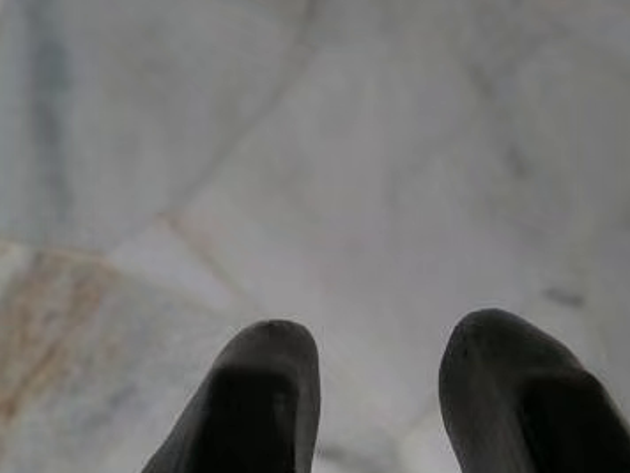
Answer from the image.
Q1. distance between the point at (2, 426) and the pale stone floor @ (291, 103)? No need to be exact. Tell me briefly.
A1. ~46 cm

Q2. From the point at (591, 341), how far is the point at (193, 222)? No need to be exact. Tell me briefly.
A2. Best guess: 39 cm.

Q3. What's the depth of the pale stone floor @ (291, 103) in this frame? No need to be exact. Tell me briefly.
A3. Roughly 72 cm from the viewpoint.

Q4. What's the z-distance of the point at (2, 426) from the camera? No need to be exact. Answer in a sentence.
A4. The camera is 77 cm from the point at (2, 426).

